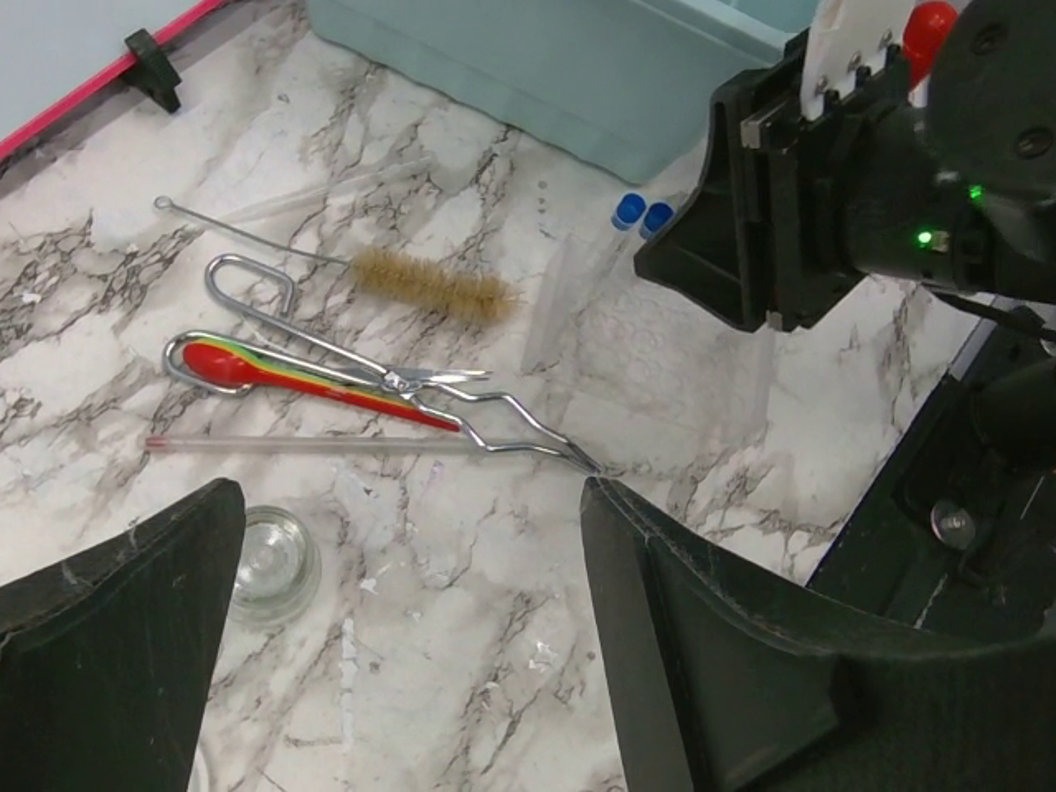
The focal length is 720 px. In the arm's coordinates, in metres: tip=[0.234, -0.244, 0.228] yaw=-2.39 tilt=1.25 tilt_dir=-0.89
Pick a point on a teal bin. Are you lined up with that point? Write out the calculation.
Teal bin: at (596, 73)
Spot straight below the gripper: (338, 603)
Gap right in the image: about 0.117 m
Gap up in the image: about 0.267 m
Image right, in the arm's axes = (cos(yaw), sin(yaw)) = (cos(-2.39), sin(-2.39)) = (-0.731, -0.683)
Image up, in the arm's axes = (-sin(yaw), cos(yaw)) = (0.683, -0.731)
Move = gap right * image right + gap up * image up = 0.117 * (-0.731, -0.683) + 0.267 * (0.683, -0.731) = (0.097, -0.275) m
Target = tip + move = (0.234, -0.244) + (0.097, -0.275) = (0.331, -0.519) m
Distance to move = sqrt(0.097^2 + (-0.275)^2) = 0.292 m
Lined up (within 0.02 m)? 0.292 >= 0.02, so no
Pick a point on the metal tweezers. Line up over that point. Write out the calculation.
Metal tweezers: at (401, 383)
Spot straight below the gripper: (338, 603)
Gap right in the image: about 0.027 m
Gap up in the image: about 0.111 m
Image right, in the arm's axes = (cos(yaw), sin(yaw)) = (cos(-2.39), sin(-2.39)) = (-0.731, -0.683)
Image up, in the arm's axes = (-sin(yaw), cos(yaw)) = (0.683, -0.731)
Move = gap right * image right + gap up * image up = 0.027 * (-0.731, -0.683) + 0.111 * (0.683, -0.731) = (0.056, -0.100) m
Target = tip + move = (0.234, -0.244) + (0.056, -0.100) = (0.290, -0.344) m
Distance to move = sqrt(0.056^2 + (-0.100)^2) = 0.115 m
Already lined up (within 0.02 m)? 0.115 >= 0.02, so no
